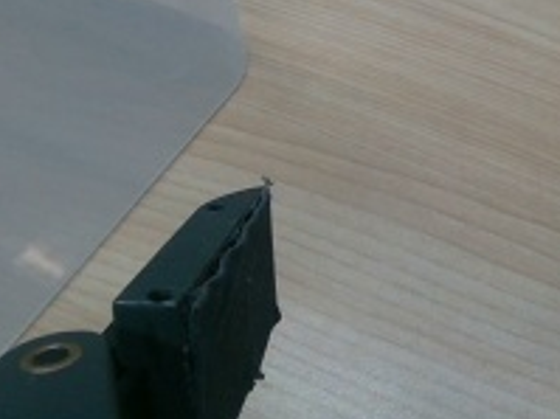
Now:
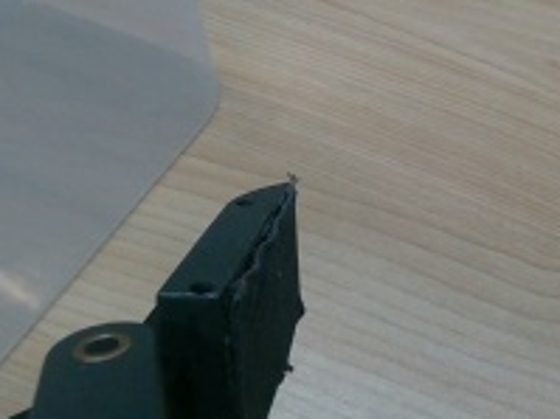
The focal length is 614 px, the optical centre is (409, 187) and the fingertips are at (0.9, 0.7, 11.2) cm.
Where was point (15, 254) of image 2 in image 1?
[36, 221]
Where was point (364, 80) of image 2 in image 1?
[396, 46]
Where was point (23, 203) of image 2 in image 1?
[44, 168]
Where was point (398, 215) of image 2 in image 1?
[432, 185]
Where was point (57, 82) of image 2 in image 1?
[75, 43]
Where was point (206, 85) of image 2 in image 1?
[233, 53]
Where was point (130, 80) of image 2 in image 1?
[153, 43]
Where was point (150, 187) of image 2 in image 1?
[176, 155]
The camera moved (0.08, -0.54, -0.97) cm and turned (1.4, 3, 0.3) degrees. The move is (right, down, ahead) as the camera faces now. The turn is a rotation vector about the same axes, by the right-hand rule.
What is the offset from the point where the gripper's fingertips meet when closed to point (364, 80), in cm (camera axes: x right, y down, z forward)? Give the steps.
Match in image 1: (396, 46)
Lens distortion: small
Corrected for the turn = (396, 46) rotated by (-1.4, -3, -0.3) degrees = (363, 62)
Shift in y = 62 - 80 = -18 px
Pixels from centre = 62 - 187 = -125 px
Depth = (focal length · move down - pixels from centre · move ahead) / shift = (614 · (-0.54) - (-125) · (-0.97)) / (-18) = (-331.56 - 121.25) / (-18) = -452.81 / (-18) = 25.2 cm
Right of the camera = (x - centre x) · depth / focal length = (364 - 409) · 25.2 / 614 = -1.8 cm
Down from the camera = (y - centre y) · depth / focal length = (80 - 187) · 25.2 / 614 = -4.4 cm
From the fingertips = (right, down, depth) - fingertips = (-1.8, -4.4, 25.2) - (0.9, 0.7, 11.2) = (-2.7, -5.1, 14.0) cm
Between the fingers? no
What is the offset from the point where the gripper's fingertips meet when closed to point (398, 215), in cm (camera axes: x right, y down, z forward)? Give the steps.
Match in image 1: (432, 185)
Lens distortion: small
Corrected for the turn = (432, 185) rotated by (-1.4, -3, -0.3) degrees = (400, 200)
Shift in y = 200 - 215 = -15 px
Pixels from centre = 200 - 187 = 13 px
Depth = (focal length · move down - pixels from centre · move ahead) / shift = (614 · (-0.54) - 13 · (-0.97)) / (-15) = (-331.56 - (-12.61)) / (-15) = -318.95 / (-15) = 21.3 cm
Right of the camera = (x - centre x) · depth / focal length = (398 - 409) · 21.3 / 614 = -0.4 cm
Down from the camera = (y - centre y) · depth / focal length = (215 - 187) · 21.3 / 614 = 1.0 cm
From the fingertips = (right, down, depth) - fingertips = (-0.4, 1.0, 21.3) - (0.9, 0.7, 11.2) = (-1.3, 0.3, 10.1) cm
Between the fingers? no
